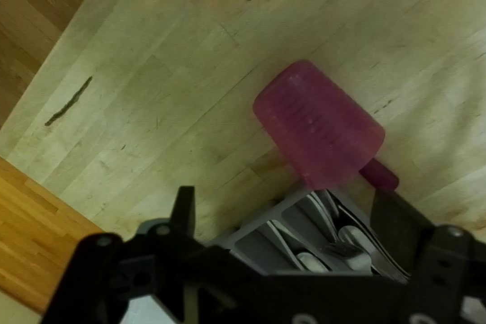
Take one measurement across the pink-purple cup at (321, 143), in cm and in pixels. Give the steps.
Physical size: about 6.8 cm
Endpoints: (292, 166), (364, 110)
Size in pixels = sqrt((364 - 292)^2 + (166 - 110)^2) = 91 px
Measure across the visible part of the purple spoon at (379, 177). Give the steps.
Physical size: about 2.2 cm
Endpoints: (372, 185), (388, 168)
Size in pixels = sqrt((388 - 372)^2 + (185 - 168)^2) = 23 px
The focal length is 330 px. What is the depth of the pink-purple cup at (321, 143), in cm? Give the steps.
Depth = focal length * physical size / size in pixels = 330 * 6.8 / 91 = 24.7 cm
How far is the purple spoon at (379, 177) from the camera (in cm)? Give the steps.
Depth = focal length * physical size / size in pixels = 330 * 2.2 / 23 = 31.6 cm
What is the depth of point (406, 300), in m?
0.075
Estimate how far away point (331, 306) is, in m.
0.084
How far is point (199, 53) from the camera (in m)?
0.283
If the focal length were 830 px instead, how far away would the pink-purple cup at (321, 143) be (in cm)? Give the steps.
Depth = focal length * physical size / size in pixels = 830 * 6.8 / 91 = 62.0 cm
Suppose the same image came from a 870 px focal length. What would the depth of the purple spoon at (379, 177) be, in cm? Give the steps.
Depth = focal length * physical size / size in pixels = 870 * 2.2 / 23 = 83.2 cm
